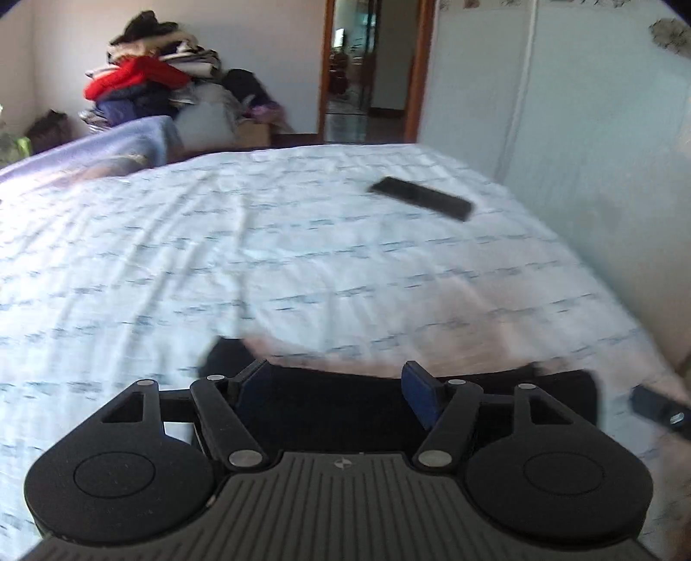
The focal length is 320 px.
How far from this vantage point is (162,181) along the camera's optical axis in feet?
1.671

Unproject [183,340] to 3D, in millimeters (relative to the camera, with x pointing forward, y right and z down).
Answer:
(251, -136, 45)

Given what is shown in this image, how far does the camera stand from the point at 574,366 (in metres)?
0.239

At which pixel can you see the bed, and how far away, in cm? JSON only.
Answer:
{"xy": [302, 242], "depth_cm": 36.8}

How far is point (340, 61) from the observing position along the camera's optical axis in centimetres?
364.4

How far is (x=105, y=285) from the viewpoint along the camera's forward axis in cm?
29.3

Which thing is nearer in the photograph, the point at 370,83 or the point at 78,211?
the point at 78,211

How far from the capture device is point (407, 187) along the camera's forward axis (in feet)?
1.645

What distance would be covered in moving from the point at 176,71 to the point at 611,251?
2.295 meters

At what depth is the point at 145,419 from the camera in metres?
0.067

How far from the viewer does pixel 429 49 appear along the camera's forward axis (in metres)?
1.205

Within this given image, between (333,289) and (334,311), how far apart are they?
1.15 inches

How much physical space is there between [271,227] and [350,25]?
454.7 centimetres

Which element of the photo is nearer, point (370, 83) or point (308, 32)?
point (308, 32)

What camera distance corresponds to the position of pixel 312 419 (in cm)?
18.9

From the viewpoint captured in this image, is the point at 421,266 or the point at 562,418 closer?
the point at 562,418

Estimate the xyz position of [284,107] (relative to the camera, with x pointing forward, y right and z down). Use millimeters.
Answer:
(2240, -448, -1431)

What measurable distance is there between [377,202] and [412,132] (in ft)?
4.330

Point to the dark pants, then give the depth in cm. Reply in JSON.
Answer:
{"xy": [328, 389], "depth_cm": 20.3}
